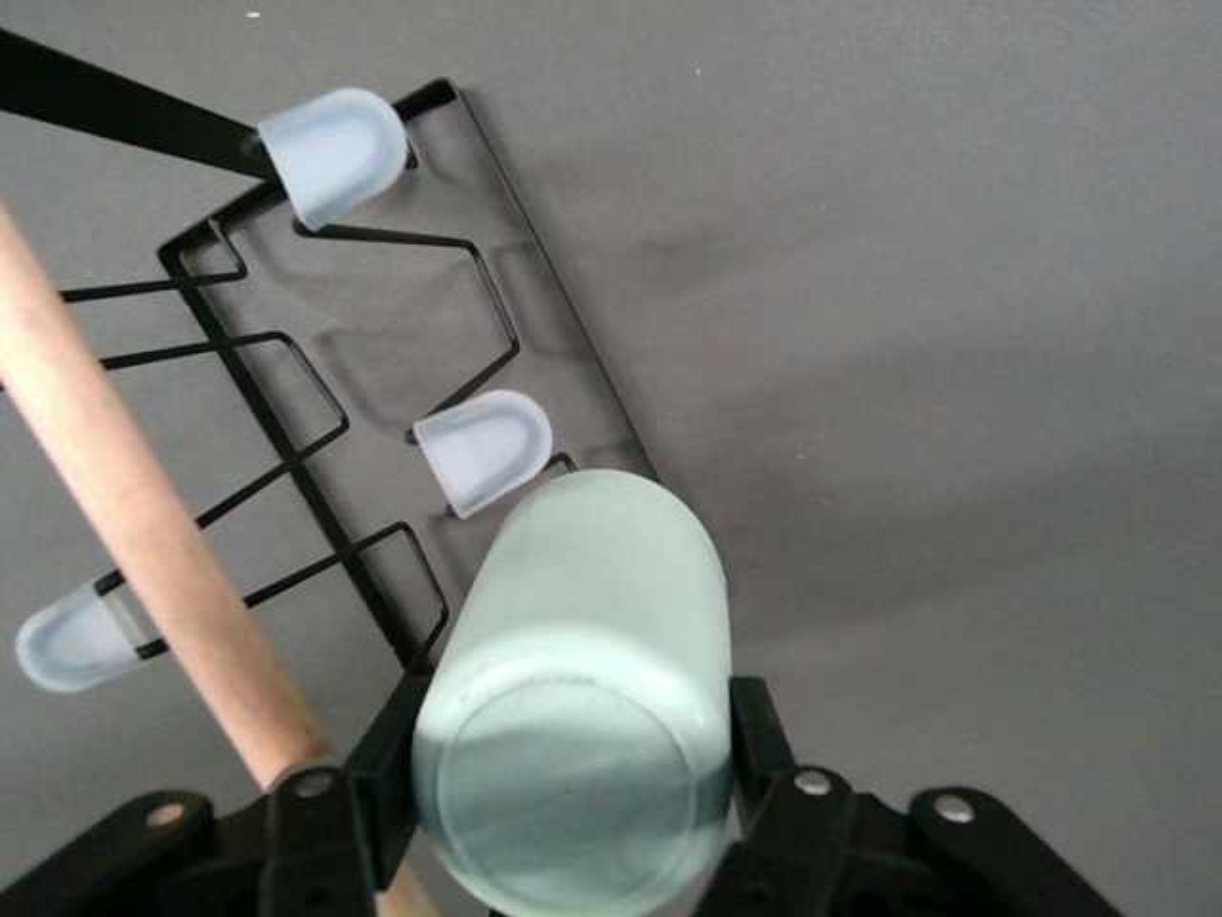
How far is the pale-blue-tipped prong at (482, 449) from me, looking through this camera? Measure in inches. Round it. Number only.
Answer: 6
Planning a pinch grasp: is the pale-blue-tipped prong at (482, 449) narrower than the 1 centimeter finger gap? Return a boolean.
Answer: false
